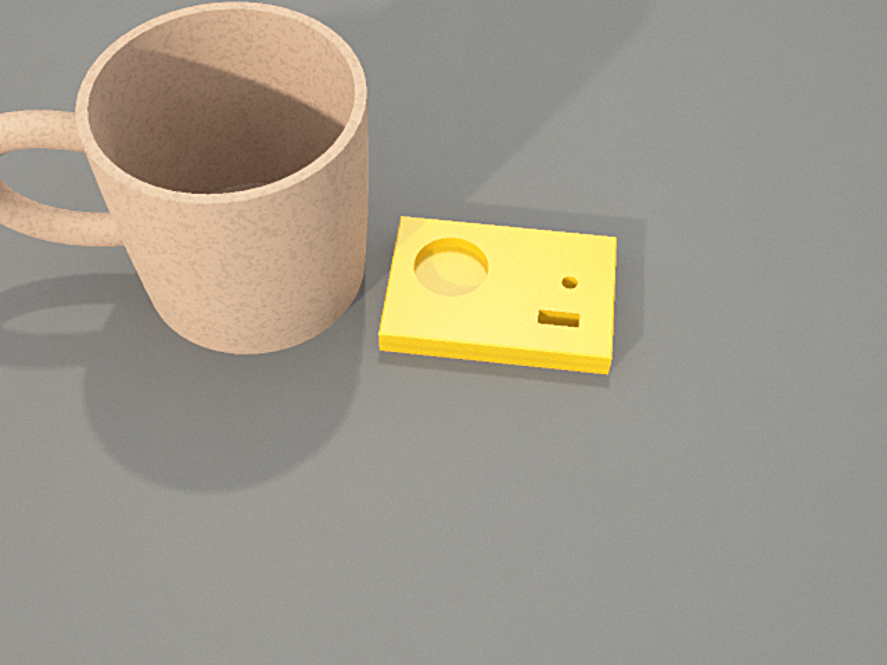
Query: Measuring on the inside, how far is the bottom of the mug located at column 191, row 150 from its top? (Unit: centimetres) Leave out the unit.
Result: 6.4
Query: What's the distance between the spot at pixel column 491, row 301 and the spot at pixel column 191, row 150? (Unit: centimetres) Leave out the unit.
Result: 10.0
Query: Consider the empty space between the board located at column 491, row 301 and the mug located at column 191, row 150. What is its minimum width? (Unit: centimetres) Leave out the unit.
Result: 0.8
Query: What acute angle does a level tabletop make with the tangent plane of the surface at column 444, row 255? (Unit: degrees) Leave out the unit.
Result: 1
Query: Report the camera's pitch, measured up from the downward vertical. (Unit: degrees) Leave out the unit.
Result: 35
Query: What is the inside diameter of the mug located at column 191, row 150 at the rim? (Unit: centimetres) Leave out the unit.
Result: 6.6
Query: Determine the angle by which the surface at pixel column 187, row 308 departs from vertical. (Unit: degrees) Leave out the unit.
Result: 4
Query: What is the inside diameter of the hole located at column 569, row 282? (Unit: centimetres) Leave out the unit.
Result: 0.5
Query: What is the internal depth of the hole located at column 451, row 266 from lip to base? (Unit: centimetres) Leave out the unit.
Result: 0.4
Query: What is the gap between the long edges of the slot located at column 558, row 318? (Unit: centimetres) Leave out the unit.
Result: 0.5
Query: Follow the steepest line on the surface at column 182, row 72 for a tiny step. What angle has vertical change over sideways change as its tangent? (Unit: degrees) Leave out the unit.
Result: 88
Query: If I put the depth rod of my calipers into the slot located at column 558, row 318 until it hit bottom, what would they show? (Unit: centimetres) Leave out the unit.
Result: 0.6
